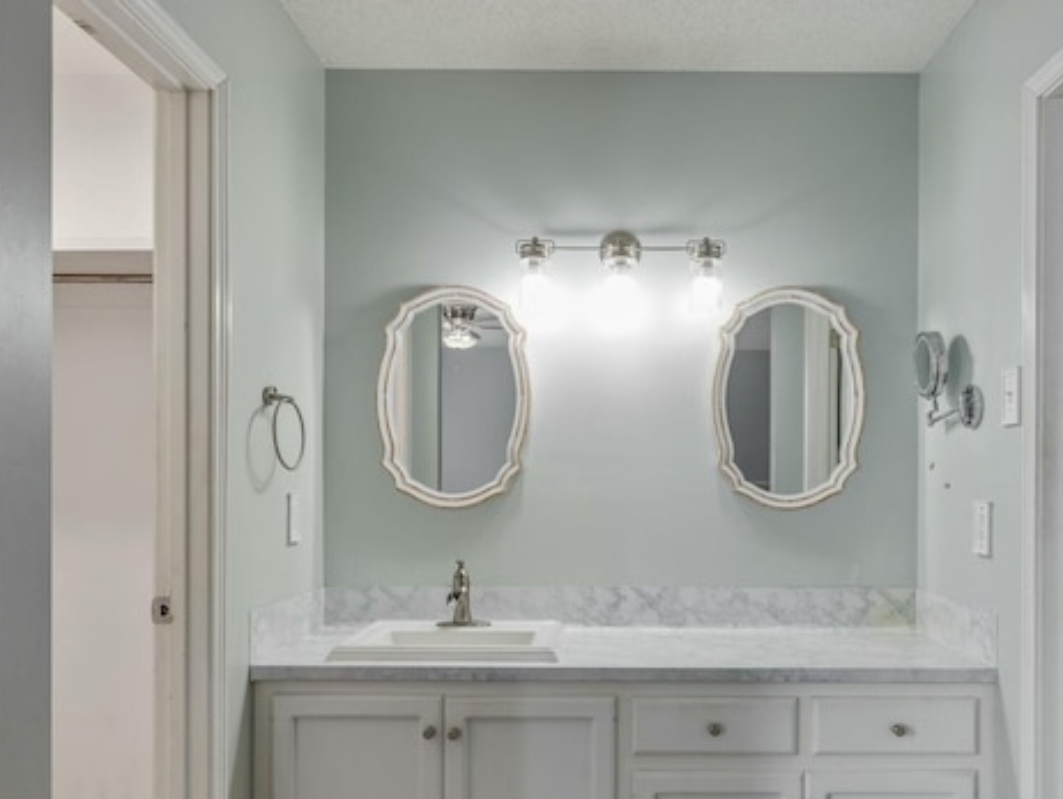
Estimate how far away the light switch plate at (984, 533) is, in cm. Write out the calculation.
Edges: (982, 500), (982, 558)
Physical size ≈ 14.6 cm
Apparent size = 558 − 500 = 58 px
Focal length ≈ 920 px
Depth = focal length × physical size / apparent size = 920 × 14.6 / 58 = 231.6 cm
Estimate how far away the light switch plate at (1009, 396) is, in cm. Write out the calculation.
Edges: (1011, 366), (1010, 427)
Physical size ≈ 14.3 cm
Apparent size = √((1011 − 1010)² + (427 − 366)²) = 61 px
Depth = focal length × physical size / apparent size = 920 × 14.3 / 61 = 215.7 cm
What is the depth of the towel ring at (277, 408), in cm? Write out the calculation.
Edges: (275, 385), (295, 471)
Physical size ≈ 23.4 cm
Apparent size = √((295 − 275)² + (471 − 385)²) = 88 px
Depth = focal length × physical size / apparent size = 920 × 23.4 / 88 = 244.6 cm
